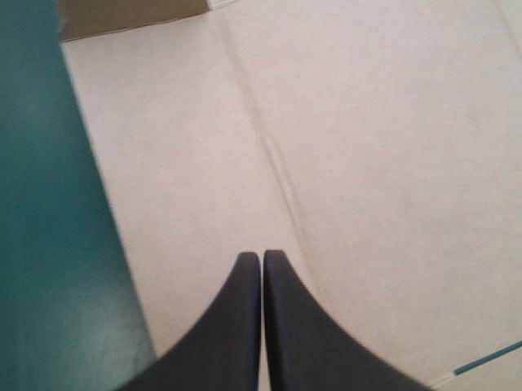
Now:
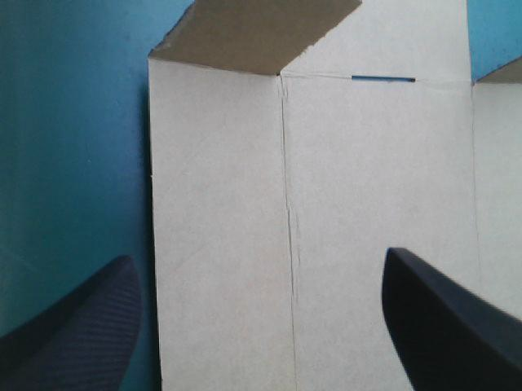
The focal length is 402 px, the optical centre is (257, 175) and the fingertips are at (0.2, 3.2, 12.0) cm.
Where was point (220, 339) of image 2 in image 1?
[211, 284]
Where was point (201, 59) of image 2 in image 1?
[114, 24]
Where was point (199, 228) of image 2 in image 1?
[158, 182]
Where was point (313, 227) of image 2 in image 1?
[298, 147]
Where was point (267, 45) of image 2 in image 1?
out of view
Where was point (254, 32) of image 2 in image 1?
out of view
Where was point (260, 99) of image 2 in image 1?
[195, 39]
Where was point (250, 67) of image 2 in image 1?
[171, 13]
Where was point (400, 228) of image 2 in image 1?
[416, 114]
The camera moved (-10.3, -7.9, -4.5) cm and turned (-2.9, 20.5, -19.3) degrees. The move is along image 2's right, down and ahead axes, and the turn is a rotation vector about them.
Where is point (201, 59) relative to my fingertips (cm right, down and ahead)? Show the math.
Match in image 1: (114, 24)
Lens distortion: small
Corrected for the turn = (114, 24) rotated by (2.9, -20.5, 19.3) degrees = (-1, -108)
Disparity in x = -1 - 201 = -202 px
Pixels from centre = -1 - 257 = -258 px
Depth = (focal length · move right - pixels from centre · move ahead) / disparity = (402 · (-10.3) - (-258) · (-4.5)) / (-202) = (-4140.6 - 1161) / (-202) = -5301.6 / (-202) = 26.2 cm
Right of the camera = (x - centre x) · depth / focal length = (201 - 257) · 26.2 / 402 = -3.6 cm
Down from the camera = (y - centre y) · depth / focal length = (59 - 175) · 26.2 / 402 = -7.6 cm
Offset = (right, down, depth) - fingertips = (-3.6, -7.6, 26.2) - (0.2, 3.2, 12.0) = (-3.8, -10.8, 14.2) cm
If I closed now, would that point be between the fingertips? no
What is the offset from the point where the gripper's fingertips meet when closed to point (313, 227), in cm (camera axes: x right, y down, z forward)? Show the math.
Match in image 1: (298, 147)
Lens distortion: small
Corrected for the turn = (298, 147) rotated by (2.9, -20.5, 19.3) degrees = (165, 117)
Disparity in x = 165 - 313 = -148 px
Pixels from centre = 165 - 257 = -92 px
Depth = (focal length · move right - pixels from centre · move ahead) / disparity = (402 · (-10.3) - (-92) · (-4.5)) / (-148) = (-4140.6 - 414) / (-148) = -4554.6 / (-148) = 30.8 cm
Right of the camera = (x - centre x) · depth / focal length = (313 - 257) · 30.8 / 402 = 4.3 cm
Down from the camera = (y - centre y) · depth / focal length = (227 - 175) · 30.8 / 402 = 4.0 cm
Offset = (right, down, depth) - fingertips = (4.3, 4.0, 30.8) - (0.2, 3.2, 12.0) = (4.1, 0.8, 18.8) cm
If I closed now, would that point be between the fingertips? no
